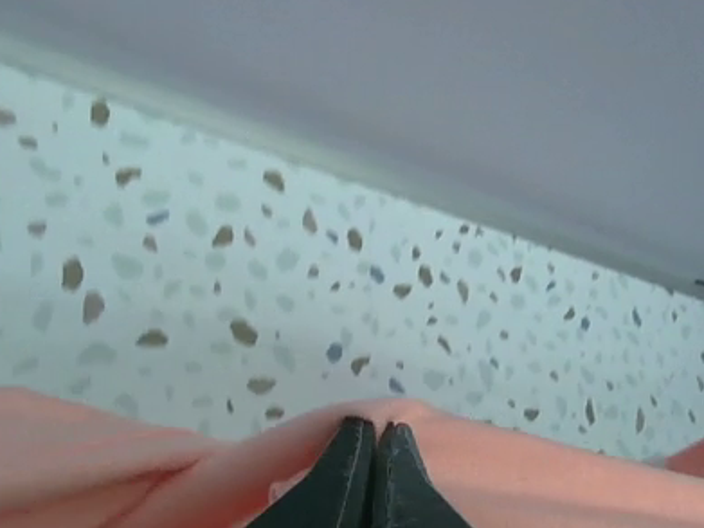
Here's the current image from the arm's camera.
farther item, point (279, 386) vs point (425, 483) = Point (279, 386).
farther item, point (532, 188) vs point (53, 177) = Point (532, 188).
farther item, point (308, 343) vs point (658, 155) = Point (658, 155).
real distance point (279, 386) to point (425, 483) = 39.0 cm.
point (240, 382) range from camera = 47.0 cm.
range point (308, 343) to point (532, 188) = 28.0 cm.
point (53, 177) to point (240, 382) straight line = 17.4 cm.
